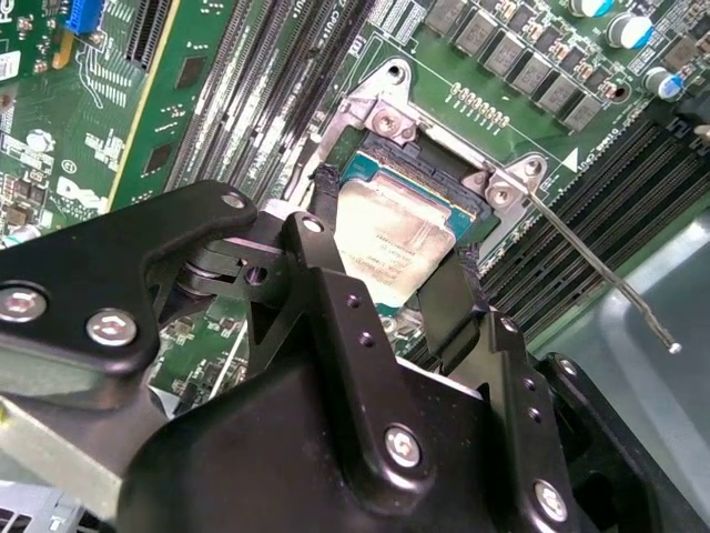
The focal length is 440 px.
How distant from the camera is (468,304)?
5.09 inches

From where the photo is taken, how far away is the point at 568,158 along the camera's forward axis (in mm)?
146

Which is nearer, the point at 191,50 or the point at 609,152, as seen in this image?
the point at 191,50

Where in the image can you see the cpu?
(399, 229)

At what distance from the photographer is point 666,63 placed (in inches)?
5.05

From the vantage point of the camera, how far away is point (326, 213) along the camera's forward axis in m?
0.12

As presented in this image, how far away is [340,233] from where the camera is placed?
0.15m

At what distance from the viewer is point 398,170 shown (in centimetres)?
14.9

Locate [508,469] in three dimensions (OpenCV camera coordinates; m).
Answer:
(0.025, 0.033, 0.070)

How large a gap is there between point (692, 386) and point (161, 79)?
0.18 m

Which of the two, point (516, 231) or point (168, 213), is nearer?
point (168, 213)

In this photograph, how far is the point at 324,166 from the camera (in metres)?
0.14

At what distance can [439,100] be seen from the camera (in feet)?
0.45

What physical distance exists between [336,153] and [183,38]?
0.188ft

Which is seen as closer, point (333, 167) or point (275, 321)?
point (275, 321)

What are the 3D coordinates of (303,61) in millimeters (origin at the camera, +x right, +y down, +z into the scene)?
(-15, -61, 132)

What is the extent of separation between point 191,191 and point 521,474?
8.6cm

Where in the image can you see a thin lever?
[599,271]

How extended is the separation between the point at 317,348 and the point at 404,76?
0.09 meters
